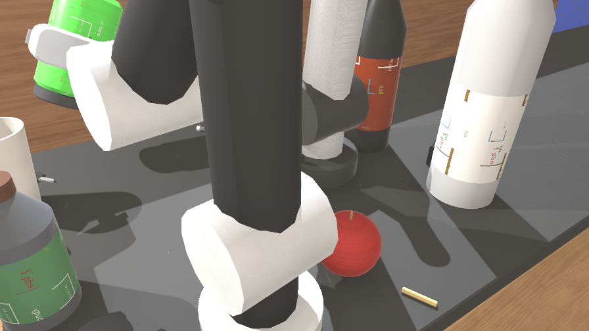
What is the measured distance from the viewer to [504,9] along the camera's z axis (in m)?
0.414

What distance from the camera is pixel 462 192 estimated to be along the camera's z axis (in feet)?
1.711

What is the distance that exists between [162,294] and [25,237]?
135 mm

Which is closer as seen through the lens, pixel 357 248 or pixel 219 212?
pixel 219 212

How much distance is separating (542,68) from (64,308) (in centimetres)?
110.7

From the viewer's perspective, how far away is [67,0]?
0.489 m

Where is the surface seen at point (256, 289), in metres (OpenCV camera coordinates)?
(-0.025, 0.083, 0.277)

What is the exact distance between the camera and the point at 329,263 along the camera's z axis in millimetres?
405

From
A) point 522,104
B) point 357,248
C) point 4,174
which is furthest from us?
point 522,104

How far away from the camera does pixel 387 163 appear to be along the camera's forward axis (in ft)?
2.042

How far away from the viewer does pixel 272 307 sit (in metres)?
0.323

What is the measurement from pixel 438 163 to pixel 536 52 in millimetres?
168

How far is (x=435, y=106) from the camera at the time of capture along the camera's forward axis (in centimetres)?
80.7

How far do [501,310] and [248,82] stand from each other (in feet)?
5.373

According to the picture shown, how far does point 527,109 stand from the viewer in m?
0.806

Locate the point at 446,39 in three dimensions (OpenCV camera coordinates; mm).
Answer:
(479, -400, 1304)

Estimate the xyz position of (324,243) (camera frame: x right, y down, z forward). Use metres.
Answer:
(0.023, 0.059, 0.313)

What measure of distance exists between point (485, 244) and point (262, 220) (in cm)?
31.9

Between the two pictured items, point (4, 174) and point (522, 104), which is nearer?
point (4, 174)

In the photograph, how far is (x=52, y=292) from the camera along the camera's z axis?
1.167 feet

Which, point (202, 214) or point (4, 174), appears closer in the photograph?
point (202, 214)

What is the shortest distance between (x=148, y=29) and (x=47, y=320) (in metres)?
0.276

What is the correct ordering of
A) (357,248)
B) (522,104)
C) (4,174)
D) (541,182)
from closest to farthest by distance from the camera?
(4,174) < (357,248) < (522,104) < (541,182)
